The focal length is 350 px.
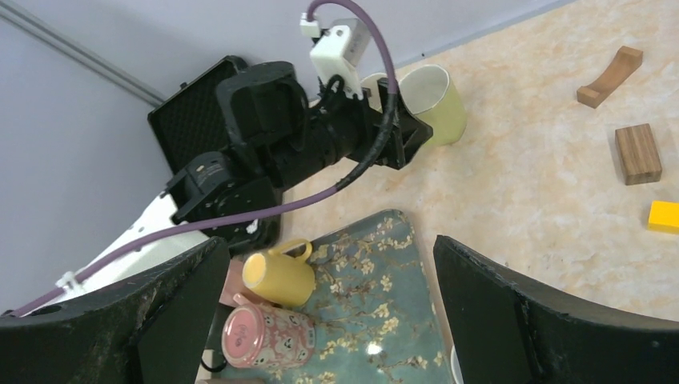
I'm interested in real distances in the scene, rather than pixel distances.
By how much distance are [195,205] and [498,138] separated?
0.429 meters

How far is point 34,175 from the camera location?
26.78 inches

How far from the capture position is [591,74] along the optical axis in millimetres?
467

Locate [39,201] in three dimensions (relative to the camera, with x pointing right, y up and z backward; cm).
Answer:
(-59.7, -1.3, -68.0)

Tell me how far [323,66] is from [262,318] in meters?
0.340

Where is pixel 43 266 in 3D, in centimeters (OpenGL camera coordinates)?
(-57.9, -14.2, -66.9)

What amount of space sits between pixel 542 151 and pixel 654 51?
177 millimetres

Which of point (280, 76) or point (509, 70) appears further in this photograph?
point (509, 70)

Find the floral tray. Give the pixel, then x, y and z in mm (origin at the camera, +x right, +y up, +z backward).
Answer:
(375,320), at (53, -184, -503)

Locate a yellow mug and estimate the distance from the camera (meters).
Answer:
(278, 274), 0.537 meters

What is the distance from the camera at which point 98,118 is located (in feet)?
2.602

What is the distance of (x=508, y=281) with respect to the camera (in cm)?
9.3

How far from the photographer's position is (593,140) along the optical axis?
433 mm

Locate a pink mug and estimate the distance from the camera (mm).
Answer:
(259, 336), 466 mm

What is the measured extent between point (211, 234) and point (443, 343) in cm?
31.6

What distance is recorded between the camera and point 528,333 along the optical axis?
7.7cm

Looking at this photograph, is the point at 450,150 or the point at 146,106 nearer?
the point at 450,150

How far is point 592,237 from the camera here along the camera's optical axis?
39.4 centimetres

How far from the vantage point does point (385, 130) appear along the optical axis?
0.349 metres

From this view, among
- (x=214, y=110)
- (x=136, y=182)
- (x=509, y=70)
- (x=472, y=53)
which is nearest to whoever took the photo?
(x=509, y=70)
